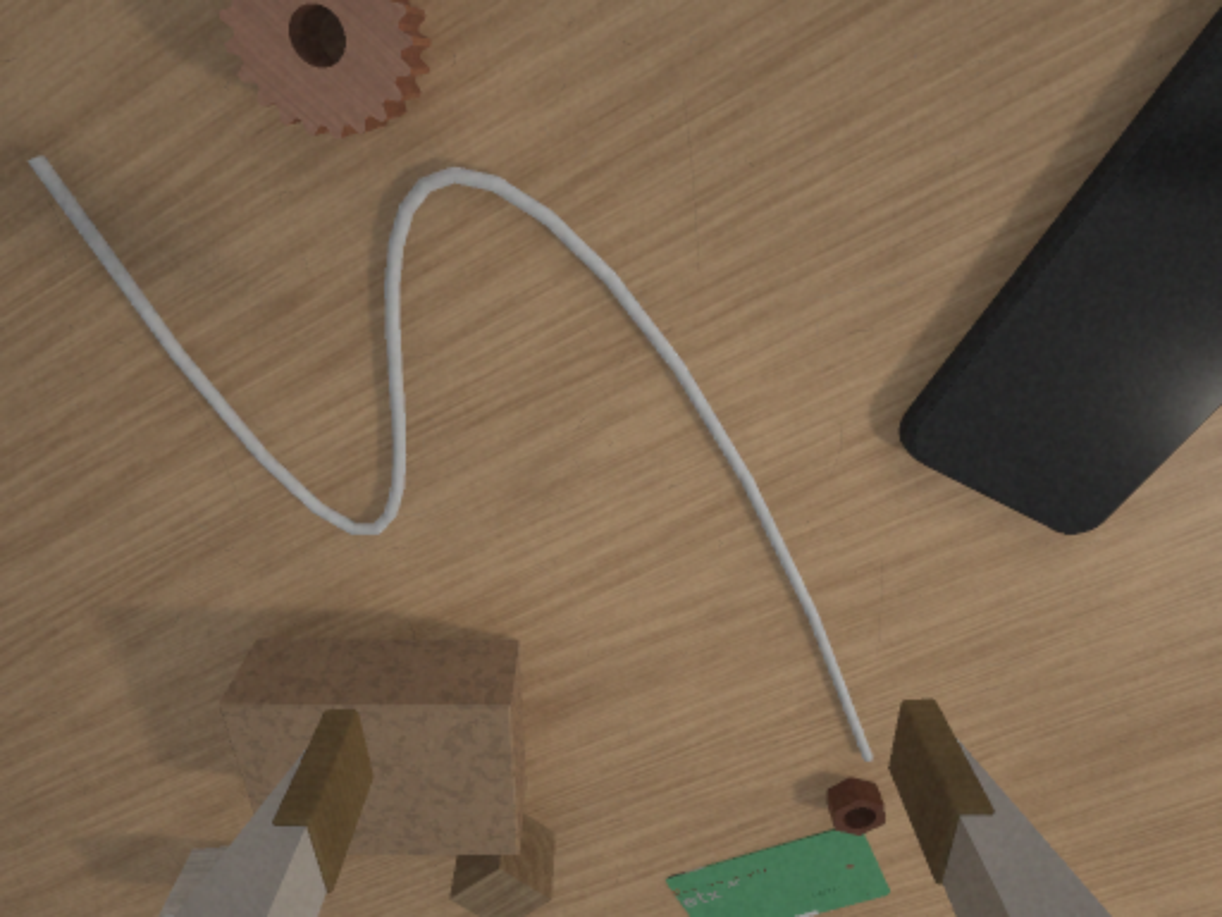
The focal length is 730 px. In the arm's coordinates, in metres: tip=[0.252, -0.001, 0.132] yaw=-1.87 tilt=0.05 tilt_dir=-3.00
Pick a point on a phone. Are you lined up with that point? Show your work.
Phone: pixel (1099, 325)
Where the gripper would land: (616, 477)
Error right in the picture ≈ 0.126 m
Error up in the picture ≈ 0.046 m
Picture right, in the arm's axes = (cos(yaw), sin(yaw)) = (cos(-1.87), sin(-1.87)) = (-0.295, -0.956)
Picture up, in the arm's axes = (-sin(yaw), cos(yaw)) = (0.956, -0.295)
Move = error right × picture right + error up × picture up = 0.126 × (-0.295, -0.956) + 0.046 × (0.956, -0.295) = (0.007, -0.134) m
Target = tip + move = (0.252, -0.001) + (0.007, -0.134) = (0.259, -0.135) m
Length of the move = √(0.007² + (-0.134)²) = 0.134 m
Lined up (within 0.02 m)? 0.134 ≥ 0.02, so no
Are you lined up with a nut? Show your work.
Nut: pixel (850, 798)
Where the gripper would land: (616, 477)
Error right in the picture ≈ 0.086 m
Error up in the picture ≈ -0.139 m
Picture right, in the arm's axes = (cos(yaw), sin(yaw)) = (cos(-1.87), sin(-1.87)) = (-0.295, -0.956)
Picture up, in the arm's axes = (-sin(yaw), cos(yaw)) = (0.956, -0.295)
Move = error right × picture right + error up × picture up = 0.086 × (-0.295, -0.956) + (-0.139) × (0.956, -0.295) = (-0.158, -0.041) m
Target = tip + move = (0.252, -0.001) + (-0.158, -0.041) = (0.094, -0.042) m
Length of the move = √((-0.158)² + (-0.041)²) = 0.163 m
Lined up (within 0.02 m)? 0.163 ≥ 0.02, so no
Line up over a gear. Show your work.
Gear: pixel (342, 89)
Where the gripper would land: (616, 477)
Error right in the picture ≈ -0.055 m
Error up in the picture ≈ 0.106 m
Picture right, in the arm's axes = (cos(yaw), sin(yaw)) = (cos(-1.87), sin(-1.87)) = (-0.295, -0.956)
Picture up, in the arm's axes = (-sin(yaw), cos(yaw)) = (0.956, -0.295)
Move = error right × picture right + error up × picture up = -0.055 × (-0.295, -0.956) + 0.106 × (0.956, -0.295) = (0.118, 0.021) m
Target = tip + move = (0.252, -0.001) + (0.118, 0.021) = (0.370, 0.020) m
Length of the move = √(0.118² + 0.021²) = 0.120 m
Lined up to begin with (within 0.02 m)? 0.120 ≥ 0.02, so no
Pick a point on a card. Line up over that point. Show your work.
Card: pixel (786, 879)
Where the gripper would land: (616, 477)
Error right in the picture ≈ 0.069 m
Error up in the picture ≈ -0.201 m
Picture right, in the arm's axes = (cos(yaw), sin(yaw)) = (cos(-1.87), sin(-1.87)) = (-0.295, -0.956)
Picture up, in the arm's axes = (-sin(yaw), cos(yaw)) = (0.956, -0.295)
Move = error right × picture right + error up × picture up = 0.069 × (-0.295, -0.956) + (-0.201) × (0.956, -0.295) = (-0.213, -0.007) m
Target = tip + move = (0.252, -0.001) + (-0.213, -0.007) = (0.039, -0.008) m
Length of the move = √((-0.213)² + (-0.007)²) = 0.213 m
Lined up to begin with (within 0.02 m)? 0.213 ≥ 0.02, so no
